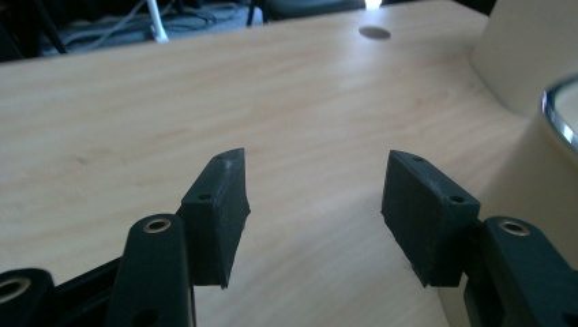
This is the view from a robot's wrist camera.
| distance from the spot at pixel x=270, y=293 to the spot at pixel x=419, y=305 (m) | 0.095 |
| the spot at pixel x=169, y=286 z-depth (m) | 0.051 |
| measured distance the spot at pixel x=45, y=195 to the spot at pixel x=382, y=157 (m) | 0.281 |
| camera-to-spot at pixel x=427, y=12 distance (m) | 0.525 |
